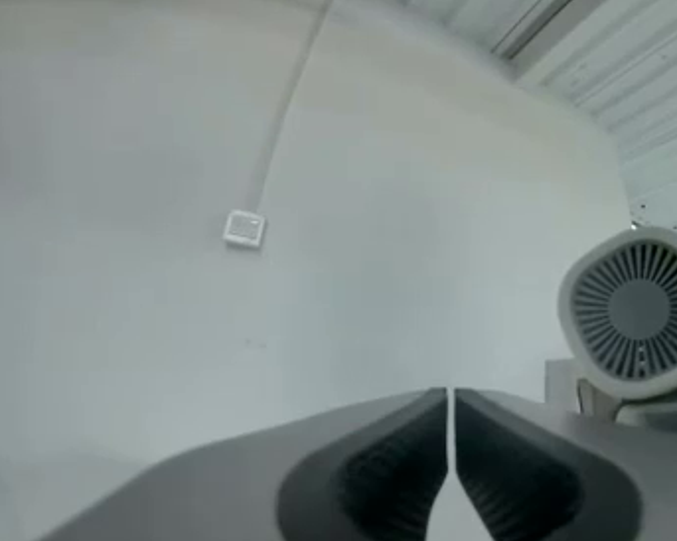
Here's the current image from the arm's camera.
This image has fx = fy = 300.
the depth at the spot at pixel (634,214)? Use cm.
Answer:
223.9 centimetres from the camera.
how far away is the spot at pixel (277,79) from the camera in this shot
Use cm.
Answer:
Approximately 91.3 centimetres.
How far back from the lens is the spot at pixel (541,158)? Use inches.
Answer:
43.3 inches from the camera.
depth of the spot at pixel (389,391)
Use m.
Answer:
Close to 0.766 metres.
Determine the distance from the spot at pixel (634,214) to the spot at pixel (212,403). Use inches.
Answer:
Roughly 159.3 inches.
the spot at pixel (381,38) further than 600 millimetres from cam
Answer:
yes
